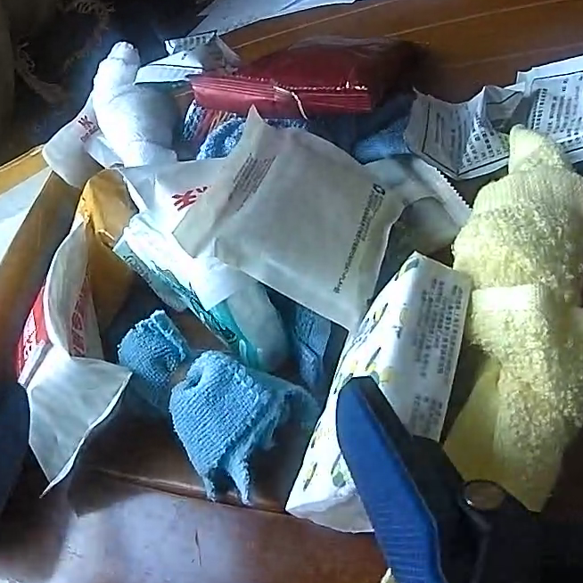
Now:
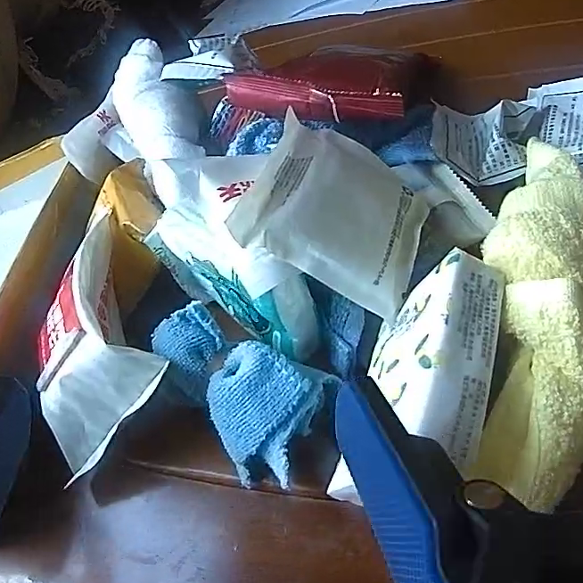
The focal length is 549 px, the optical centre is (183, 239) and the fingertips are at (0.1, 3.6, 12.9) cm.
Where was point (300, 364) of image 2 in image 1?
[266, 374]
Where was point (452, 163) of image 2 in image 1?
[429, 157]
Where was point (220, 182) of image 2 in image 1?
[176, 189]
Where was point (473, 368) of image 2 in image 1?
[427, 385]
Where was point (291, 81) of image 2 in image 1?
[256, 80]
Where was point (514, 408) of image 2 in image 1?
[478, 427]
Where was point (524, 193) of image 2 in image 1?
[497, 189]
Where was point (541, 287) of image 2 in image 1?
[508, 294]
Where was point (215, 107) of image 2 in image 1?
[187, 109]
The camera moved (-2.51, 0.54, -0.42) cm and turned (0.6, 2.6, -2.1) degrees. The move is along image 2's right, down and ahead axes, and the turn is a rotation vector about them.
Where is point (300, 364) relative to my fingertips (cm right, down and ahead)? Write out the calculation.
In image 1: (266, 374)
Lens distortion: small
Corrected for the turn = (266, 374) rotated by (-0.6, -2.6, 2.1) degrees = (236, 382)
Parallax in x = 236 - 300 = -64 px
Pixels from centre = 236 - 183 = 53 px
Depth = (focal length * move right - pixels from centre * move ahead) / parallax = (549 * (-2.51) - 53 * (-0.42)) / (-64) = (-1377.99 - (-22.26)) / (-64) = -1355.73 / (-64) = 21.2 cm
Right of the camera ~ 4.7 cm
Down from the camera ~ 5.0 cm
Offset = (right, down, depth) - fingertips = (4.7, 5.0, 21.2) - (0.1, 3.6, 12.9) = (4.6, 1.4, 8.3) cm
Between the fingers? no
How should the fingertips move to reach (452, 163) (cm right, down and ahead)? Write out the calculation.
In image 1: (429, 157)
Lens distortion: too large to triangulate
Estimated depth ~ 23.3 cm
Right of the camera ~ 12.6 cm
Down from the camera ~ -3.5 cm
Offset = (right, down, depth) - fingertips = (12.6, -3.5, 23.3) - (0.1, 3.6, 12.9) = (12.5, -7.1, 10.4) cm
Between the fingers? no
